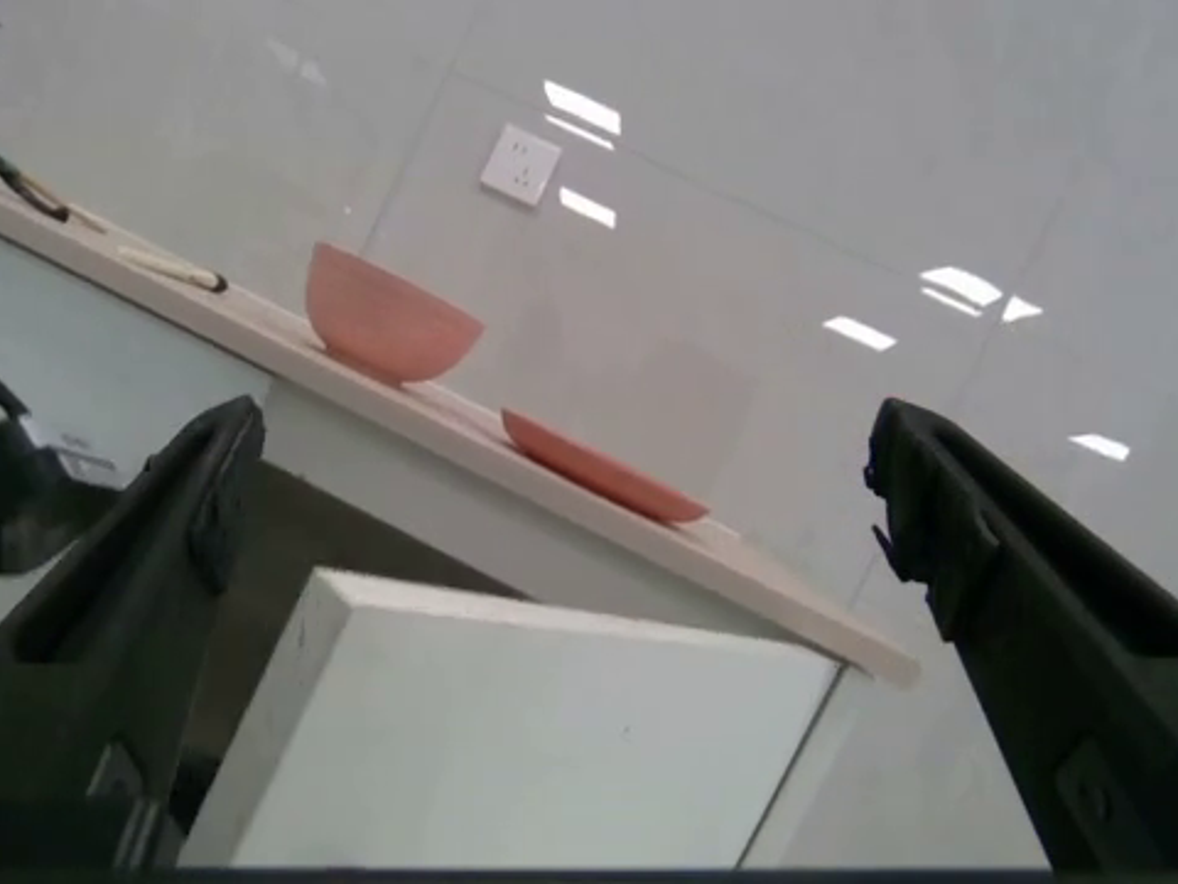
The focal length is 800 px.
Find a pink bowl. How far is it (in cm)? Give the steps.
Pixel: (393, 332)
Endpoints: (308, 289), (456, 360)
Apparent span = sqrt((456 - 308)^2 + (360 - 289)^2) = 164 px
Physical span ≈ 12.2 cm
Depth = focal length * physical span / apparent span = 800 * 12.2 / 164 = 59.5 cm
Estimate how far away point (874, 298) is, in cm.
102.9
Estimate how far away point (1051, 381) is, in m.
1.01
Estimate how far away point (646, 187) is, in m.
1.06
